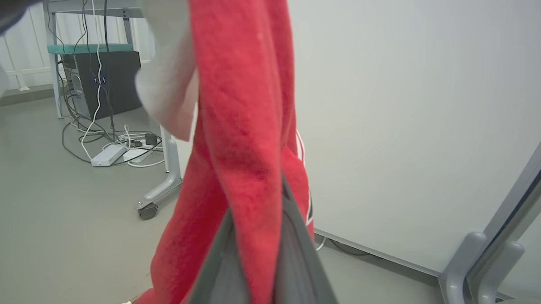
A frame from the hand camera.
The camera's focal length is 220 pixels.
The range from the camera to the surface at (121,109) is 1.82 m.
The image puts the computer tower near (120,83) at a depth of 1.75 m.
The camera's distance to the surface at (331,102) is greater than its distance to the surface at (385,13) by 0.11 m.
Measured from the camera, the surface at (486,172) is 0.46 m away.
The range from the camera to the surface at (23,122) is 1.47 m.
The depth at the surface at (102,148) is 1.21 m.
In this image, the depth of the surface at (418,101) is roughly 0.47 m.
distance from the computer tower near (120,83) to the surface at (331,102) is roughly 1.88 m
